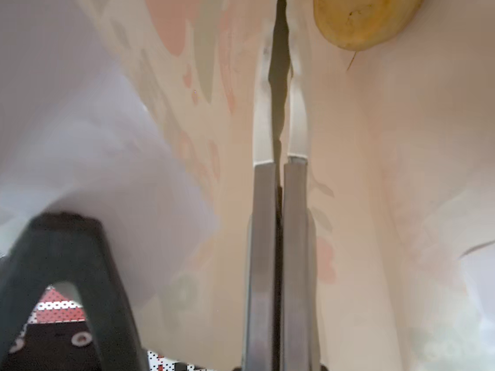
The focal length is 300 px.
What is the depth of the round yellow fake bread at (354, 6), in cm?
18.5
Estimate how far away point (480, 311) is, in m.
0.159
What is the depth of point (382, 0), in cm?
17.3
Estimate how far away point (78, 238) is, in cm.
7.5
